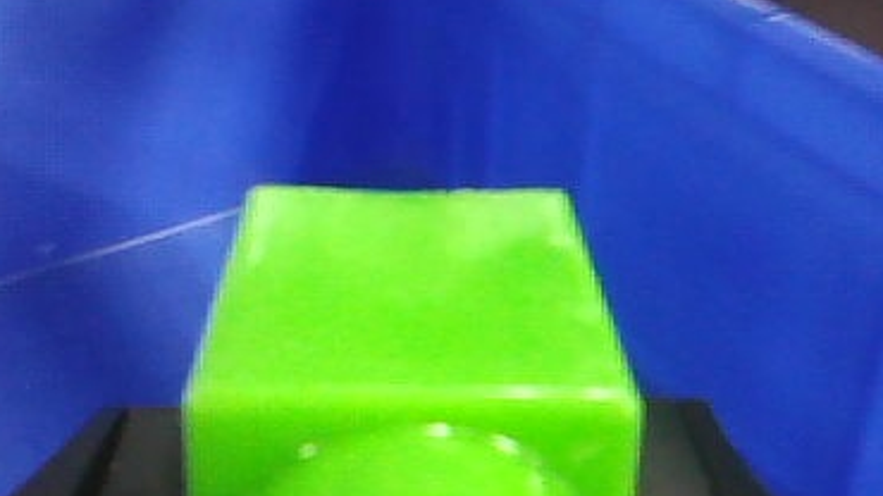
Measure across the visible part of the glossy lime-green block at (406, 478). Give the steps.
Physical size: about 3.3 cm
Opposite edges: (187, 478), (635, 478)
Size in pixels = 635 - 187 = 448 px
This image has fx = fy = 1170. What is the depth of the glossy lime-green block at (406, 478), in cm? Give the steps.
Depth = focal length * physical size / size in pixels = 1170 * 3.3 / 448 = 8.6 cm
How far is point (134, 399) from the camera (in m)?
0.436
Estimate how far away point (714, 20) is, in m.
0.354
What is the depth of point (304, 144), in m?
0.540
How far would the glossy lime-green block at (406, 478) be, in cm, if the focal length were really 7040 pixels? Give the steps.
Depth = focal length * physical size / size in pixels = 7040 * 3.3 / 448 = 51.9 cm
